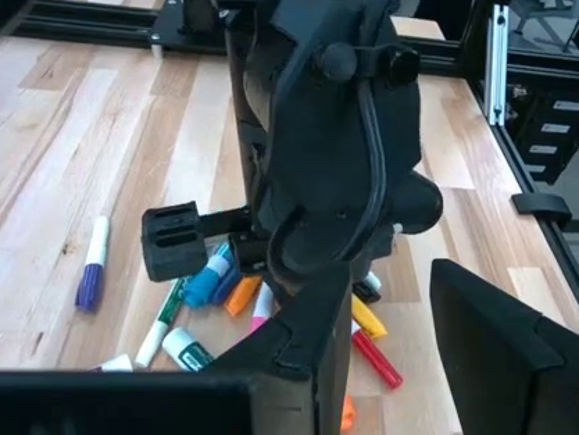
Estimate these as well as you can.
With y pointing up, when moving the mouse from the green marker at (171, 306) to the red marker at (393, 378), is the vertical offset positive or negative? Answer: negative
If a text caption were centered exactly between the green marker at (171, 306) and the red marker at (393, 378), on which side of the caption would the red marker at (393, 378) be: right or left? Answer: right
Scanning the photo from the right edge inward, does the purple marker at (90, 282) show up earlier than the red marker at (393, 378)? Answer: no
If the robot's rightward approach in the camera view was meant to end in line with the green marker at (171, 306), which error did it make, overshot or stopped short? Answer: overshot
